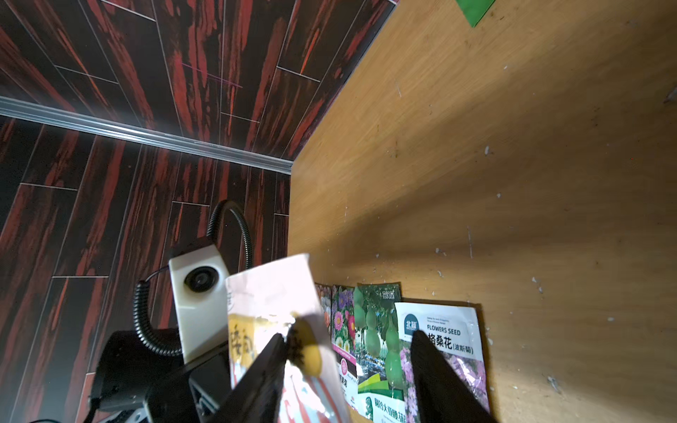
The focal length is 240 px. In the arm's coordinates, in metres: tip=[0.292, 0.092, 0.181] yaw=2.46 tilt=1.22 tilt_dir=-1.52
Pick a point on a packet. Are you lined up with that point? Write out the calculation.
Packet: at (273, 301)
Where the gripper would land if lowered straight down: (554, 322)
Error right in the image ≈ -0.016 m
Error up in the image ≈ 0.014 m
Image right, in the arm's axes = (cos(yaw), sin(yaw)) = (cos(2.46), sin(2.46)) = (-0.777, 0.630)
Image up, in the arm's axes = (-sin(yaw), cos(yaw)) = (-0.630, -0.777)
Move = error right · image right + error up · image up = -0.016 · (-0.777, 0.630) + 0.014 · (-0.630, -0.777) = (0.004, -0.021) m
Goal = tip + move = (0.292, 0.092) + (0.004, -0.021) = (0.296, 0.071) m
Length of the move = √(0.004² + (-0.021)²) = 0.021 m
Lined up (within 0.02 m)? 0.021 ≥ 0.02, so no
